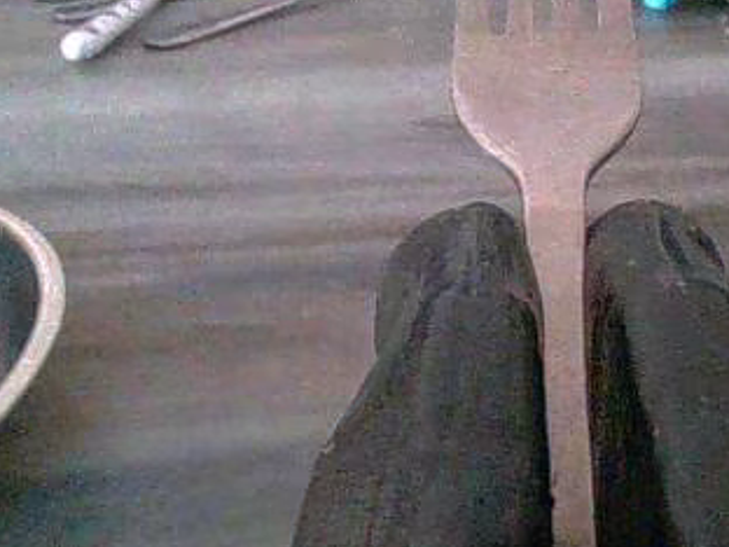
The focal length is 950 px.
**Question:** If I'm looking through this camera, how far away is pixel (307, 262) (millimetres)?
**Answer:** 271 mm

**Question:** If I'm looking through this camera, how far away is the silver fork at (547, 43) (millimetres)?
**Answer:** 120 mm

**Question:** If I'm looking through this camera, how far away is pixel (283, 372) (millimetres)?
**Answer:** 232 mm

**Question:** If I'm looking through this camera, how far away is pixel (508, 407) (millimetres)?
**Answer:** 66 mm

